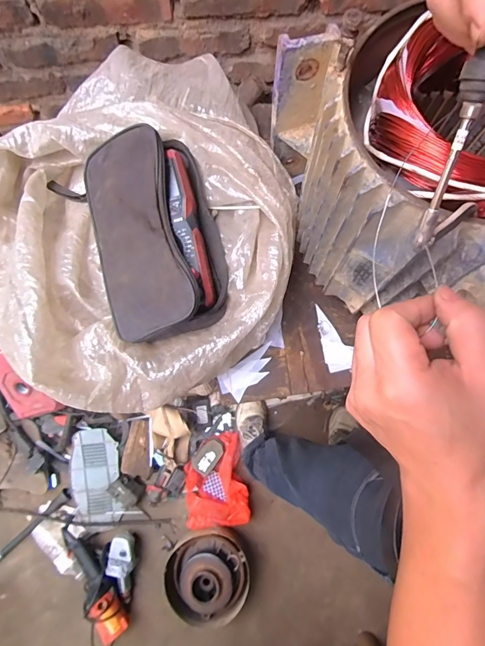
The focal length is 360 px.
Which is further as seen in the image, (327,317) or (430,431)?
(327,317)

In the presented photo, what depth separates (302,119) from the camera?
1.371ft

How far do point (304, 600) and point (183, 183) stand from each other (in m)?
1.35

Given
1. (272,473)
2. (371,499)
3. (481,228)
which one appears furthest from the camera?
(272,473)

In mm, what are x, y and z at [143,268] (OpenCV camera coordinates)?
(-107, -59, 390)

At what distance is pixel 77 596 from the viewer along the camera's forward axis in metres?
1.19

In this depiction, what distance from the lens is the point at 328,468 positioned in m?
0.59

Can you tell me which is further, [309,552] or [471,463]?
[309,552]

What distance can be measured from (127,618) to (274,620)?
0.47 m

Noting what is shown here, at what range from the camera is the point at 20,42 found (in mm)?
666

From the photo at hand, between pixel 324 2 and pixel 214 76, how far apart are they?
31.3cm

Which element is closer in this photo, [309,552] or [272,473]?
[272,473]

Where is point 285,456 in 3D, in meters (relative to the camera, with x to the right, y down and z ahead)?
(0.094, 0.290, 0.794)

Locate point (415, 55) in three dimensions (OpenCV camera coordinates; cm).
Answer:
(13.1, -20.3, 27.3)

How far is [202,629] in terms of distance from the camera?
43.11 inches

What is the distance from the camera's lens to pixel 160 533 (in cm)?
122.6

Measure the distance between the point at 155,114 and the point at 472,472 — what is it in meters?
0.49

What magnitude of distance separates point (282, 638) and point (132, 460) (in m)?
0.76

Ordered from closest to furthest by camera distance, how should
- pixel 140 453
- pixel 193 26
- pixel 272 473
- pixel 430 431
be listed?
pixel 430 431, pixel 193 26, pixel 272 473, pixel 140 453

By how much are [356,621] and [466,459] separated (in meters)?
1.34

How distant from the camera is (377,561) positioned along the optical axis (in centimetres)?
44.1

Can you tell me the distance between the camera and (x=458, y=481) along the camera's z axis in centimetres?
21.2

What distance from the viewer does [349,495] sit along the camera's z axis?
20.57 inches
